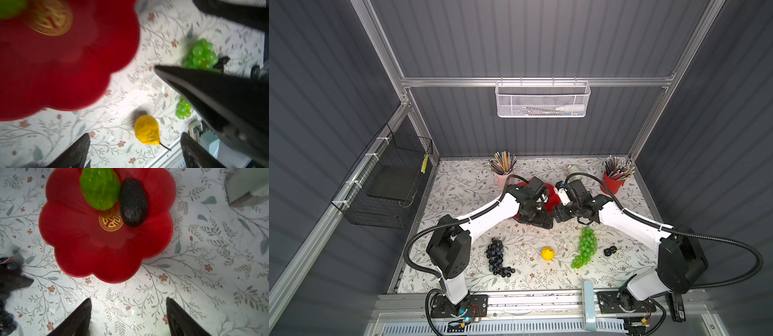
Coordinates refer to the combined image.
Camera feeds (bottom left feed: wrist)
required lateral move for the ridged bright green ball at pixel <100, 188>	left
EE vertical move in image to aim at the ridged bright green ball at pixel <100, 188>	up
